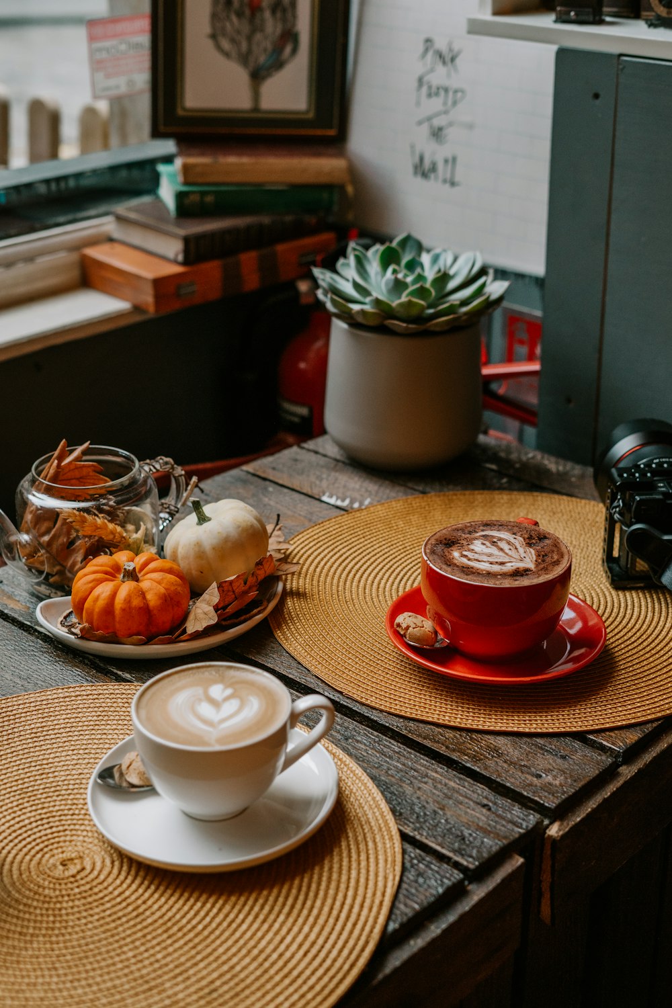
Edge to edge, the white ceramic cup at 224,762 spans 89 millimetres.
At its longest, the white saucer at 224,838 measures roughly 143 millimetres.
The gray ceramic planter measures 139 millimetres across.
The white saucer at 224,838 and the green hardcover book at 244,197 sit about 1076 millimetres from each other.
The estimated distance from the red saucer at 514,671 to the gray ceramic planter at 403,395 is 380 millimetres.
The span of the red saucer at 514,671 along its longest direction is 149 millimetres.
